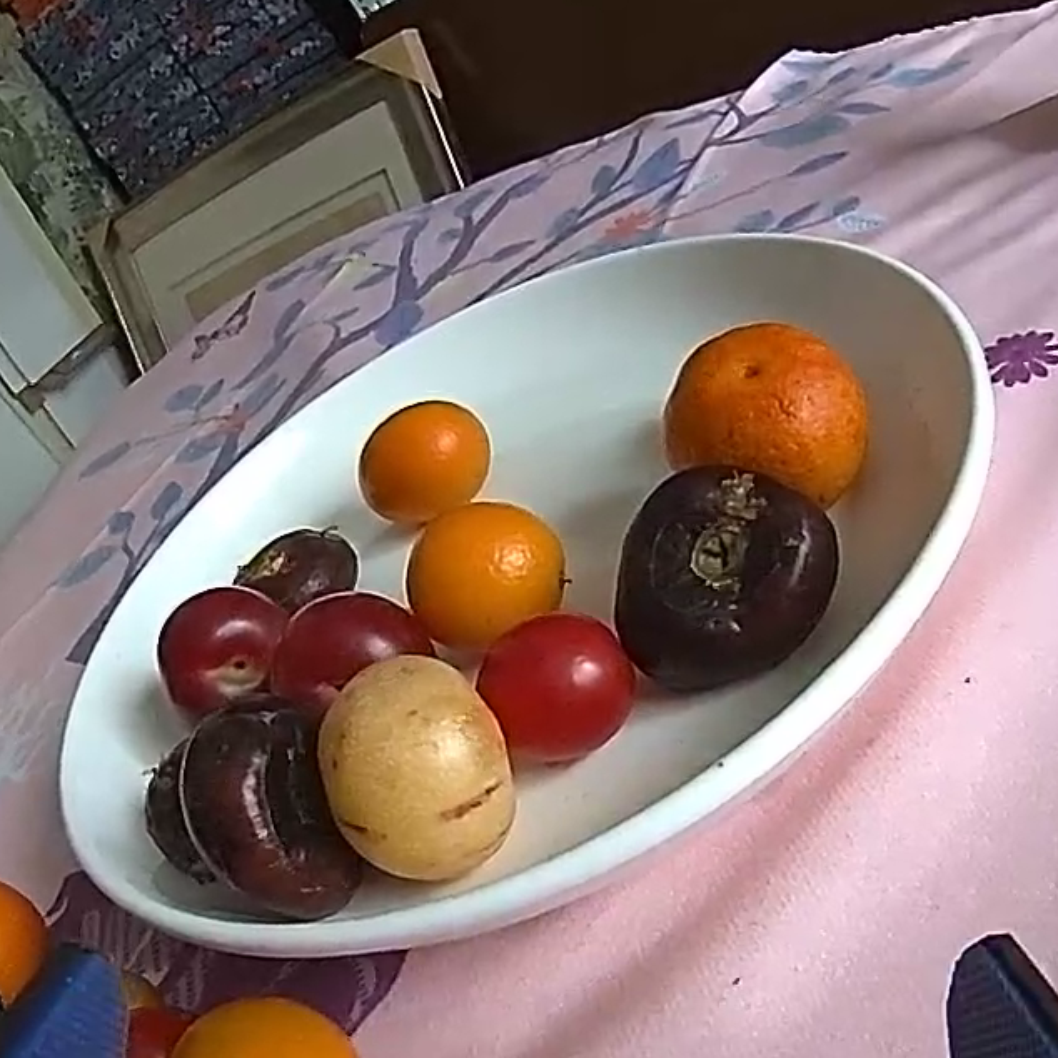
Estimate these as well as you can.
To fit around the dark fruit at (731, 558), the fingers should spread 43 millimeters.
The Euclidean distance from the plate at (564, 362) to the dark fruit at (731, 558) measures 160 millimeters.
